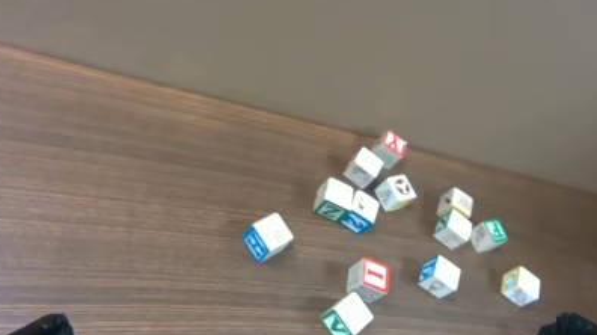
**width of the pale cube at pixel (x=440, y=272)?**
0.042 metres

